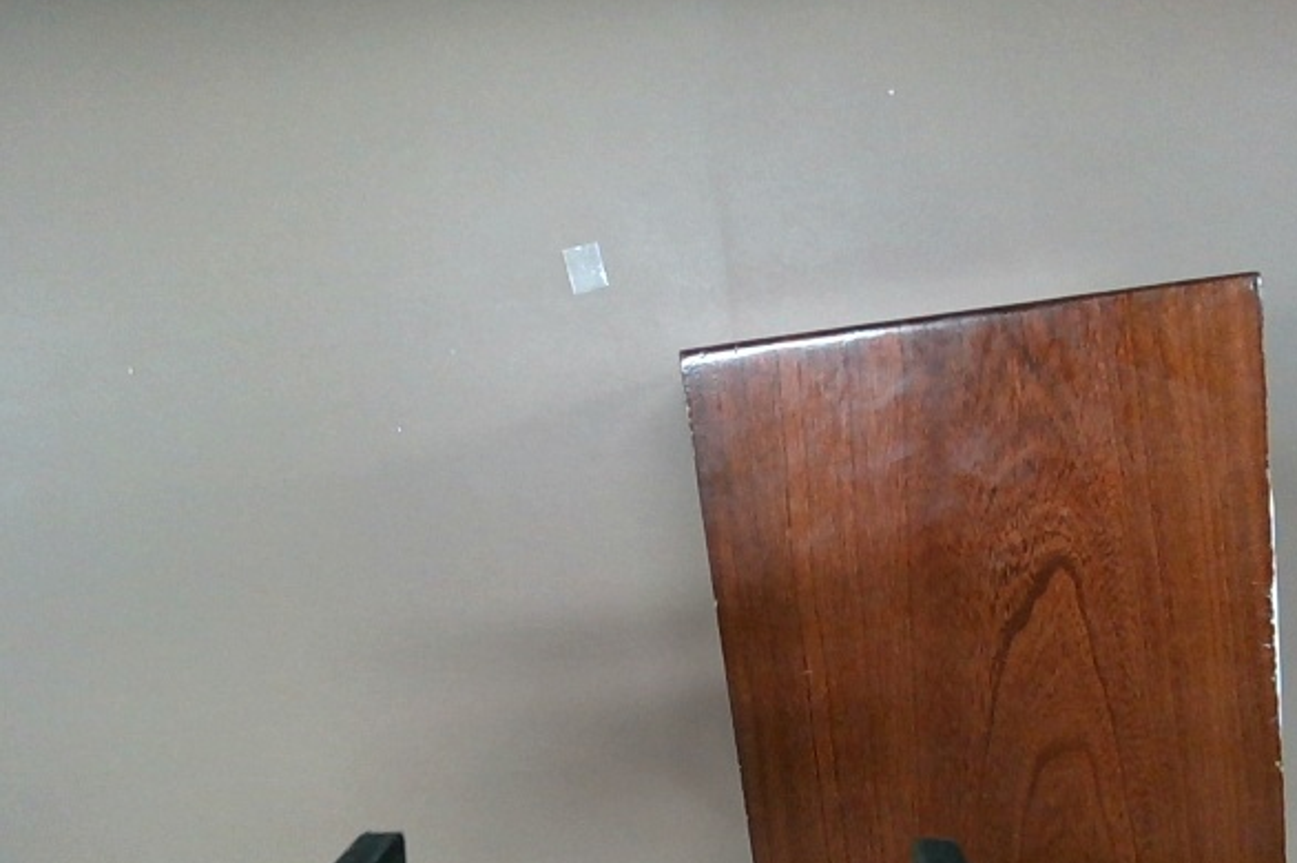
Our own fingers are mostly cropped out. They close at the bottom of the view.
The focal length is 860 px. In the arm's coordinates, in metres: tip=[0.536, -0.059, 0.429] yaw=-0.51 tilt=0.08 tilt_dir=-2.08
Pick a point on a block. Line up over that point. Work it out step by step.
Block: pixel (986, 523)
Going straight down, the gripper lands at: (700, 516)
Offset right in the image ≈ 0.132 m
Offset up in the image ≈ 0.027 m
Image right, in the arm's axes = (cos(yaw), sin(yaw)) = (cos(-0.51), sin(-0.51)) = (0.873, -0.488)
Image up, in the arm's axes = (-sin(yaw), cos(yaw)) = (0.488, 0.873)
Move = offset right · image right + offset up · image up = 0.132 · (0.873, -0.488) + 0.027 · (0.488, 0.873) = (0.128, -0.041) m
New position = tip + move = (0.536, -0.059) + (0.128, -0.041) = (0.664, -0.100) m
Length of the move = √(0.128² + (-0.041)²) = 0.134 m
Already lined up (within 0.02 m)? 0.134 ≥ 0.02, so no
